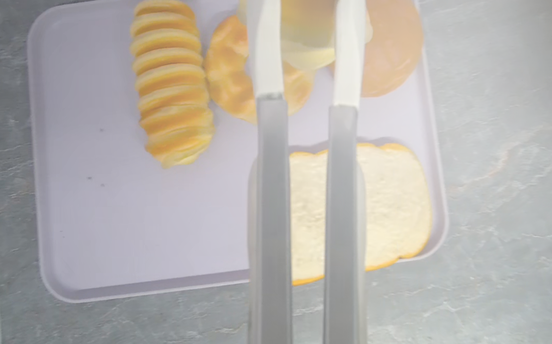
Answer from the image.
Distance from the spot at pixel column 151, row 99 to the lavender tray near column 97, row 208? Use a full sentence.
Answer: The vector from the lavender tray near column 97, row 208 to the spot at pixel column 151, row 99 has a length of 118 millimetres.
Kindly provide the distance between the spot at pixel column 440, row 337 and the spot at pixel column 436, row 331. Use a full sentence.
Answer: Taking depth into account, the spot at pixel column 440, row 337 and the spot at pixel column 436, row 331 are 6 millimetres apart.
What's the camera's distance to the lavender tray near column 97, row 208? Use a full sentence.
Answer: In this image, the depth of the lavender tray near column 97, row 208 is roughly 352 millimetres.
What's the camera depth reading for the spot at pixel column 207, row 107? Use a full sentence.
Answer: From the lens, the spot at pixel column 207, row 107 is about 327 millimetres away.
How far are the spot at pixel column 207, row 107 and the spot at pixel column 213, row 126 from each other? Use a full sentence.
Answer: The Euclidean distance from the spot at pixel column 207, row 107 to the spot at pixel column 213, row 126 measures 18 millimetres.
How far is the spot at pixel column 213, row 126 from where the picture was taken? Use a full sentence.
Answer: The camera sees the spot at pixel column 213, row 126 at a depth of 333 millimetres.
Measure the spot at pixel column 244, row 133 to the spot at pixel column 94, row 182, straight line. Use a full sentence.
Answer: The distance from the spot at pixel column 244, row 133 to the spot at pixel column 94, row 182 is 154 millimetres.
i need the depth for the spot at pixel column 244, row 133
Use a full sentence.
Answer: The spot at pixel column 244, row 133 is at a depth of 345 millimetres.
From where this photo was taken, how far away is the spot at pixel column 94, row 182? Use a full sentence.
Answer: Looking through the camera, the spot at pixel column 94, row 182 is about 354 millimetres away.
